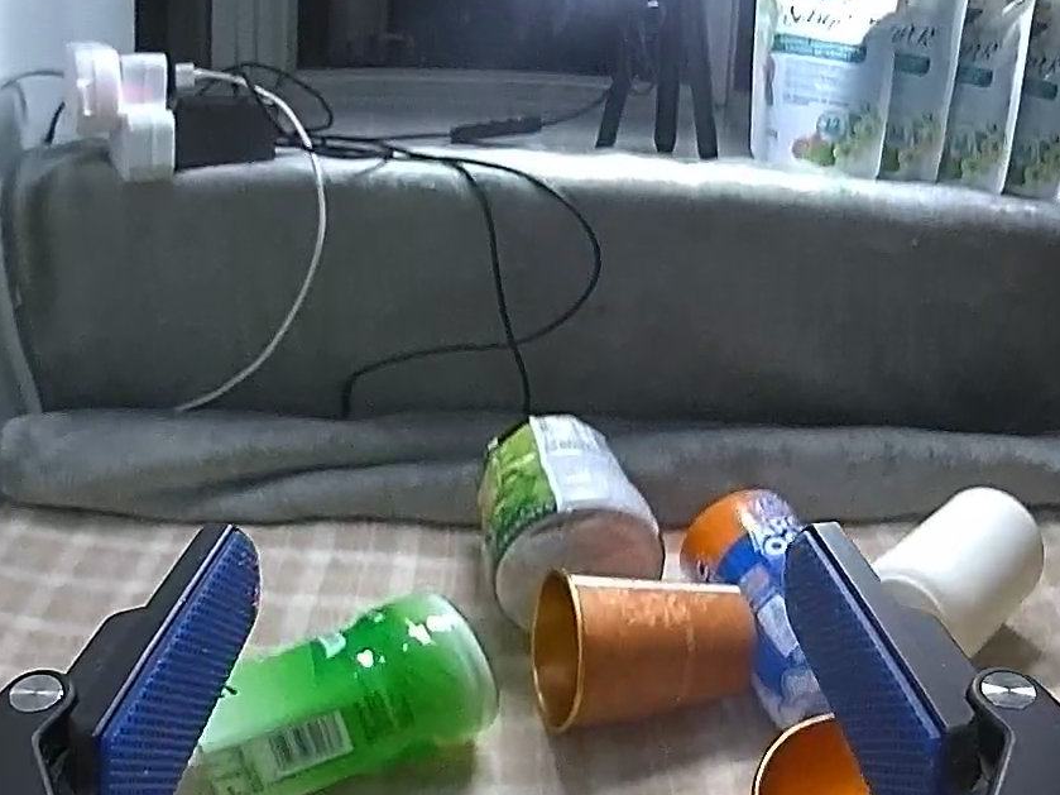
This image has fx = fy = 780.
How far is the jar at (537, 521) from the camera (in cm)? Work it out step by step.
True span: about 7.4 cm
Endpoints: (484, 544), (631, 482)
Apparent span = sqrt((631 - 484)^2 + (544 - 482)^2) = 160 px
Depth = focal length * true span / apparent span = 780 * 7.4 / 160 = 36.1 cm
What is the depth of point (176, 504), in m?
0.43
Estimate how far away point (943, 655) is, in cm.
7.7
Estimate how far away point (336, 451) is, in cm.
44.8
